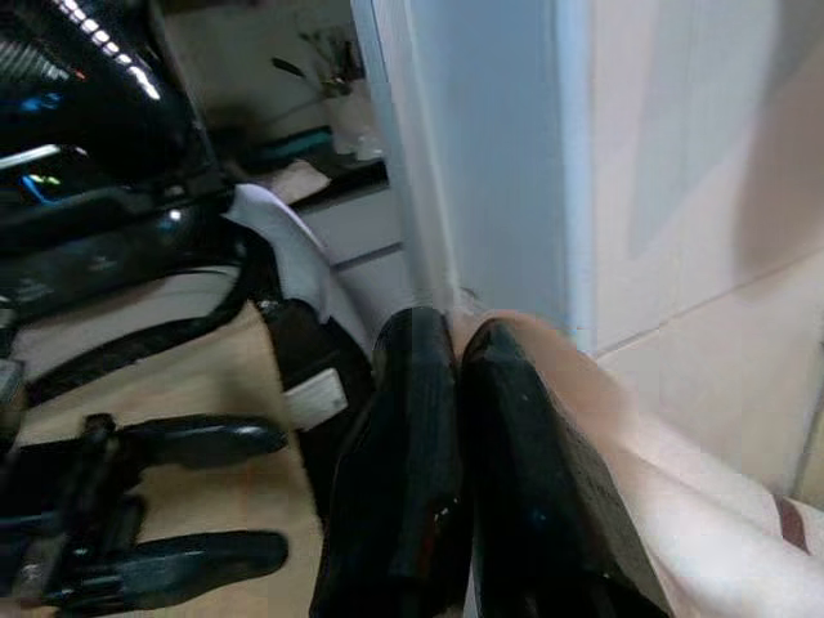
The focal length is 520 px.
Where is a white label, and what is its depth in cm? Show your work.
Position in the image: (316, 399)
Opposite edges: (291, 414), (341, 386)
Apparent size = √((341 − 291)² + (414 − 386)²) = 57 px
Real size ≈ 5.3 cm
Distance from the camera = focal length × real size / apparent size = 520 × 5.3 / 57 = 48.4 cm
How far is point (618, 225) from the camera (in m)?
0.250
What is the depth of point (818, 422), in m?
0.384
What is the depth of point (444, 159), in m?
0.333
